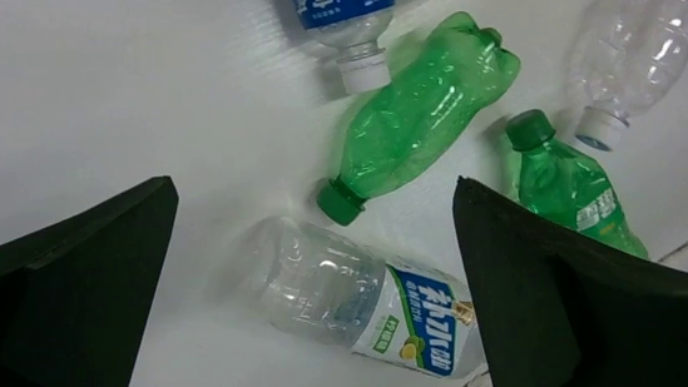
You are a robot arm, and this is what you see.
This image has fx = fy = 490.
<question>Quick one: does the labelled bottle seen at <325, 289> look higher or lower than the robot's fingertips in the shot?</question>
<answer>lower</answer>
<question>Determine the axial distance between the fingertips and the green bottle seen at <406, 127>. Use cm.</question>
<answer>12.5 cm</answer>
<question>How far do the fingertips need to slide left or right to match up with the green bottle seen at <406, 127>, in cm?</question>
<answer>5.7 cm right</answer>
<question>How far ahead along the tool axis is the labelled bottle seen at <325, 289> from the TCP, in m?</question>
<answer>0.034 m</answer>
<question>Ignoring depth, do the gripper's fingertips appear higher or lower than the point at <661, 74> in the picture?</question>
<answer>lower</answer>
